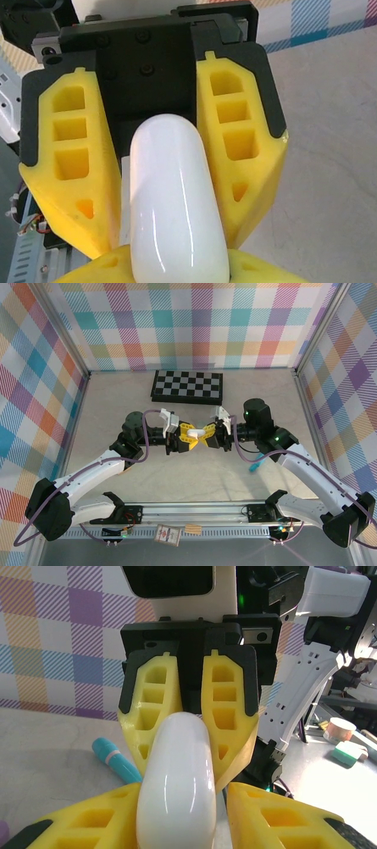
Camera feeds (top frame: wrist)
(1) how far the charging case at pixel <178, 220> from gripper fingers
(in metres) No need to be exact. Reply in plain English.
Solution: The separation between the fingertips and the charging case at pixel <178, 220> measures 0.03 metres.
